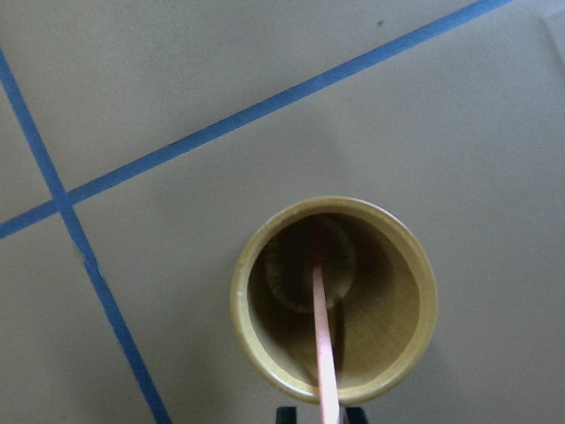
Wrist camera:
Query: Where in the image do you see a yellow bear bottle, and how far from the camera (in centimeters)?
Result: Not visible.
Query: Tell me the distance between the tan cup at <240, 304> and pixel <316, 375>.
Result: 5.1 cm.
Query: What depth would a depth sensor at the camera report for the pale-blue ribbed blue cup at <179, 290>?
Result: Pale-blue ribbed blue cup not visible.
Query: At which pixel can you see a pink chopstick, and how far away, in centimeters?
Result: <322, 327>, 19.8 cm
